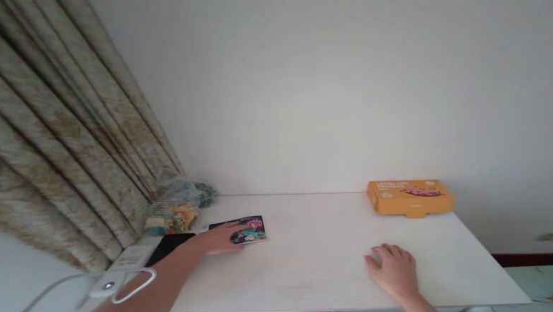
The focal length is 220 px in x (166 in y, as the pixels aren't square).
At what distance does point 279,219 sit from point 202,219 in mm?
234

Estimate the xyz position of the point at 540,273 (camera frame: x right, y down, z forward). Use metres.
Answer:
(0.904, 0.520, 0.529)

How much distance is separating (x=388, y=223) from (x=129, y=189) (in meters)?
0.693

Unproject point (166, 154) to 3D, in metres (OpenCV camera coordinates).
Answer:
(-0.302, 0.007, 0.701)

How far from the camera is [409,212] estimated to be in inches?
22.31

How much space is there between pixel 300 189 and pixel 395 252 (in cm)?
78.1

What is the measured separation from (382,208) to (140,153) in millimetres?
675

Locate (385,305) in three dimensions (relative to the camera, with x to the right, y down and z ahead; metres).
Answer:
(0.201, 0.369, 0.319)

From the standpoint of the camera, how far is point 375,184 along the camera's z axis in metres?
0.666

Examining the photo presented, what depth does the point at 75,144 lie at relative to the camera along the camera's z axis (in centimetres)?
46.7

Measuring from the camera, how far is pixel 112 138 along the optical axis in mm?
589

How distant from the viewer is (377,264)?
1.304 ft

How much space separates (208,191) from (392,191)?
586mm

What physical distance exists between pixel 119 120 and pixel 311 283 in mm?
623

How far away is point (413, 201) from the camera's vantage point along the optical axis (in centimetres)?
57.9

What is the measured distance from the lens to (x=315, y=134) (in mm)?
1253

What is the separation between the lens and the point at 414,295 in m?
0.298

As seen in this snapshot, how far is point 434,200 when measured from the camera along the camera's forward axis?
56.9 centimetres
